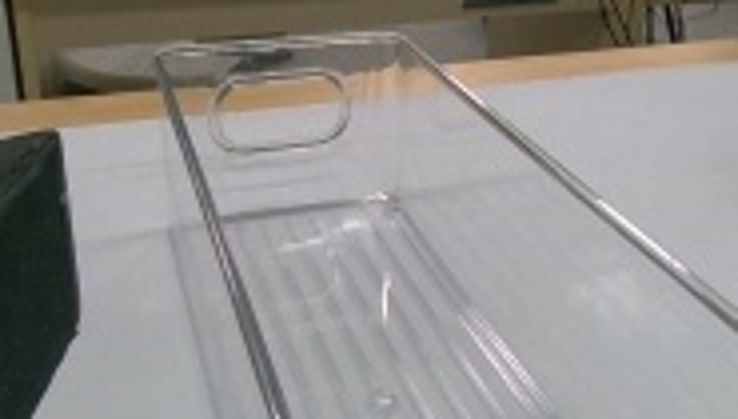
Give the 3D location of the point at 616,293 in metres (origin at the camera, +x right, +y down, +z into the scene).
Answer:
(0.062, 0.021, 0.221)

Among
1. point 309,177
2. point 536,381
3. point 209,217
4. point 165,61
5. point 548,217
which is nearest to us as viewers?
point 209,217

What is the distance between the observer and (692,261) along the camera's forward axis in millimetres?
342

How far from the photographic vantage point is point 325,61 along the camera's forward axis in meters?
0.337

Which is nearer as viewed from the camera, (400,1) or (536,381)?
(536,381)

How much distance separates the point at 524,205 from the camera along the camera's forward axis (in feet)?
0.855

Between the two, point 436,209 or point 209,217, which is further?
point 436,209

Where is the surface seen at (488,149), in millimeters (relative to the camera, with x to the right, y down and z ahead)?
(38, -20, 275)

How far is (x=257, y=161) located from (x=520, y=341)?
134 millimetres

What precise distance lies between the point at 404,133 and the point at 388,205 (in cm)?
3.5

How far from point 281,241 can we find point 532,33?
1482 millimetres

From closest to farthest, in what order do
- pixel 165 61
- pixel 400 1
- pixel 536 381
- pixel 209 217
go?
pixel 209 217, pixel 536 381, pixel 165 61, pixel 400 1

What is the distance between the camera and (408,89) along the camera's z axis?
1.100 ft

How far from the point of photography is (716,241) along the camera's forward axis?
1.163ft

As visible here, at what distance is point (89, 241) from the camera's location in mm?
342

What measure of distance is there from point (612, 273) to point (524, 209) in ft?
0.146

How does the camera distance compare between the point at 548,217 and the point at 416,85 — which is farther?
the point at 416,85

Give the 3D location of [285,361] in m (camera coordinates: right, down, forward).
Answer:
(-0.026, 0.047, 0.282)

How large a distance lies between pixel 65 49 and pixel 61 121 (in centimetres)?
105.4

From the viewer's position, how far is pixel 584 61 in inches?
23.67

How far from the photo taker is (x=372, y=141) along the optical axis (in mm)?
357

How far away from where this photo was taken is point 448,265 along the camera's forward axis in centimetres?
32.6

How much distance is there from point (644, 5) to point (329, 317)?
5.258 ft
